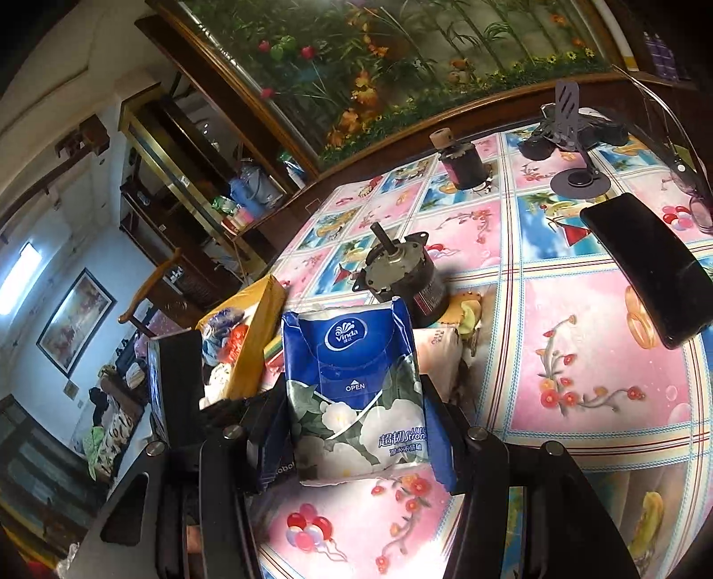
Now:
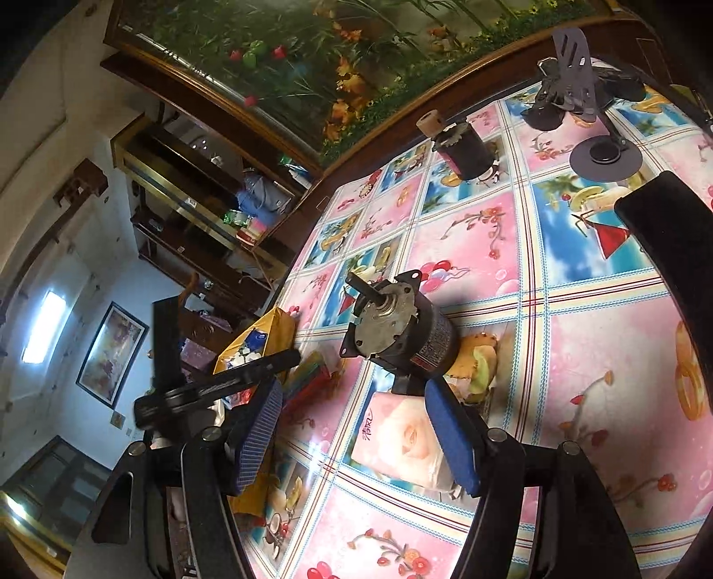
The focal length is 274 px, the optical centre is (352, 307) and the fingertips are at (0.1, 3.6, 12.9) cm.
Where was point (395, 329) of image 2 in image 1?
[404, 270]
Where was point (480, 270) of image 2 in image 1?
[468, 251]
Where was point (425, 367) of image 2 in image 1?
[422, 308]
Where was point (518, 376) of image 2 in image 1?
[499, 319]
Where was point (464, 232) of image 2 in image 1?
[456, 225]
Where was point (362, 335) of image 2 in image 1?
[372, 277]
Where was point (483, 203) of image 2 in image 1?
[474, 206]
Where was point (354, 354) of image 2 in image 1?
[366, 288]
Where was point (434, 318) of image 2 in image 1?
[434, 271]
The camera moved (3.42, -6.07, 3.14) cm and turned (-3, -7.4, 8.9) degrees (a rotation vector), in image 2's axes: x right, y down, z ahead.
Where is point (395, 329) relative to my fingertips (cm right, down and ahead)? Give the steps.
Same point in image 1: (404, 270)
Lens distortion: small
Corrected for the turn = (404, 270) rotated by (3, 7.4, -8.9) degrees = (434, 243)
Shift in y = 243 - 329 = -86 px
Pixels from centre = 243 - 307 = -64 px
Depth = (focal length * move down - pixels from centre * move ahead) / shift = (274 * (-6.07) - (-64) * 3.14) / (-86) = (-1663.18 - (-200.96)) / (-86) = -1462.22 / (-86) = 17.0 cm
Right of the camera = (x - centre x) * depth / focal length = (395 - 352) * 17.0 / 274 = 2.7 cm
Down from the camera = (y - centre y) * depth / focal length = (329 - 307) * 17.0 / 274 = 1.4 cm
From the fingertips = (right, down, depth) - fingertips = (2.7, 1.4, 17.0) - (0.1, 3.6, 12.9) = (2.6, -2.2, 4.1) cm
Between the fingers? no
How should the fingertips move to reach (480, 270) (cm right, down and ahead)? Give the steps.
Same point in image 1: (468, 251)
Lens distortion: too large to triangulate
Depth: about 20.8 cm
Right of the camera: about 10.6 cm
Down from the camera: about -3.1 cm
From the fingertips = (right, down, depth) - fingertips = (10.6, -3.1, 20.8) - (0.1, 3.6, 12.9) = (10.5, -6.7, 7.9) cm
Between the fingers? no
